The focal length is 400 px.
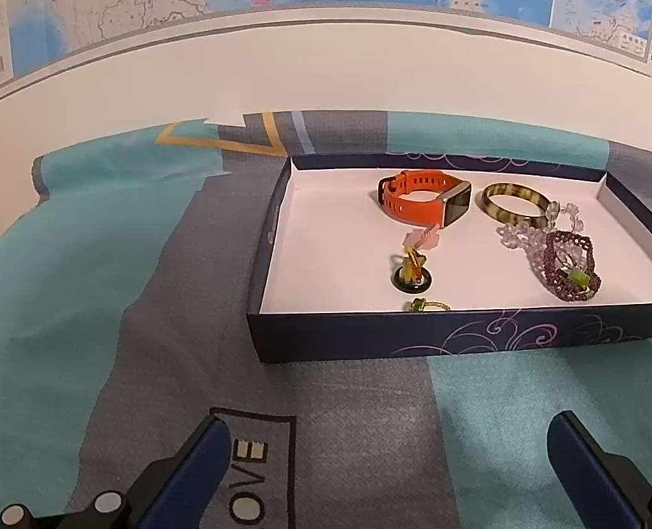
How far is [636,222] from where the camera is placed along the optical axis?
10.26 inches

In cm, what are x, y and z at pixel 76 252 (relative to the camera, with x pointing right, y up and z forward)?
(-20.7, 1.5, 28.0)

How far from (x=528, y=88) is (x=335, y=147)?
8.34 inches

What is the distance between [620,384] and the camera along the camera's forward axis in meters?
0.16

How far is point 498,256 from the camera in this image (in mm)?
245

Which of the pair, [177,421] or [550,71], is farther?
[550,71]

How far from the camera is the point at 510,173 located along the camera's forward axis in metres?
0.31

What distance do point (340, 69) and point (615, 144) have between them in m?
0.32

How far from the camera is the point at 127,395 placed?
17.2 cm

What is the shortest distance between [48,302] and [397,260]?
247mm

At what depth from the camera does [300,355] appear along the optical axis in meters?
0.18

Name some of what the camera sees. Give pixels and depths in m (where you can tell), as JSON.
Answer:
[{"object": "purple bead bracelet", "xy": [570, 273]}, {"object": "orange smartwatch", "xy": [425, 197]}, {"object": "dark blue shallow box", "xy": [481, 334], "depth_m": 0.174}, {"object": "small green ring", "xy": [424, 306]}, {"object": "yellow-stone ring", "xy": [414, 273]}, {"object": "brown-green bangle", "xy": [513, 204]}]

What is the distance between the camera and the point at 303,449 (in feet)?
0.49

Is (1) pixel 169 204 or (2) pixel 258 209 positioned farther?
(1) pixel 169 204

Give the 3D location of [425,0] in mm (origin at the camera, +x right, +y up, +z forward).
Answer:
(83, 256, 309)

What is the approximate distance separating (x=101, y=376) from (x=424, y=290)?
18.8 centimetres

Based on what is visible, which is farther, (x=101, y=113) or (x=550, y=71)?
(x=101, y=113)

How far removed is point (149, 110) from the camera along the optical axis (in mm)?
387
